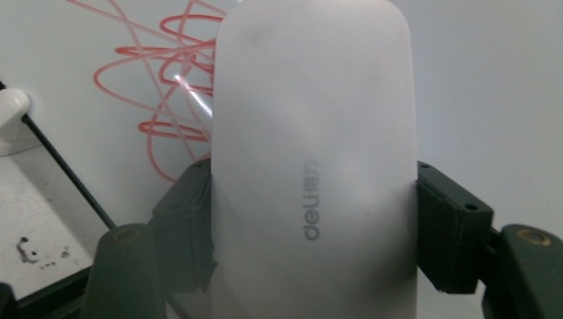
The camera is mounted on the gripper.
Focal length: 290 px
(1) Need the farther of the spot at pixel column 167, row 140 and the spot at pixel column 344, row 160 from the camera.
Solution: It would be the spot at pixel column 167, row 140.
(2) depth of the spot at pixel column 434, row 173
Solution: Estimated at 8.3 centimetres.
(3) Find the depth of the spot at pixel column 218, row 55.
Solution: I'd estimate 8.6 centimetres.
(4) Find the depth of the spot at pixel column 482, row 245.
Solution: 6.6 centimetres or so.
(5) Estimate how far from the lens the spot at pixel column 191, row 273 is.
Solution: 6.8 centimetres, roughly.
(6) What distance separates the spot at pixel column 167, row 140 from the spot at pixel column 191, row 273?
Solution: It's about 6.4 centimetres.
